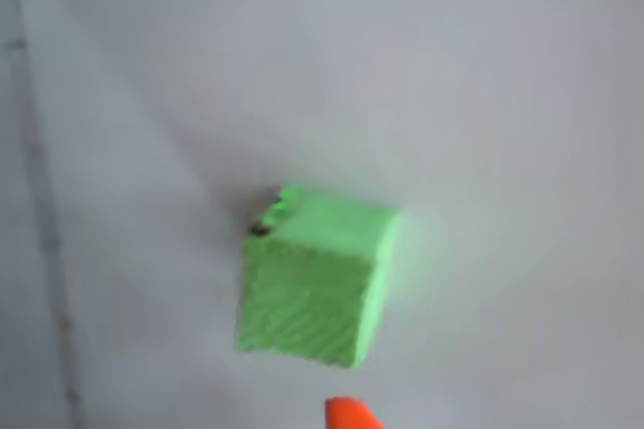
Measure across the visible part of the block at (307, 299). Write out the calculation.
Real span ≈ 4.1 cm
Edge pixels: (298, 357), (326, 193)
Span in the image = √((326 - 298)² + (357 - 193)²) = 166 px
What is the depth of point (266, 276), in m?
0.118
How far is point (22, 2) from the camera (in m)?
0.156
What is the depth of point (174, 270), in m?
0.173
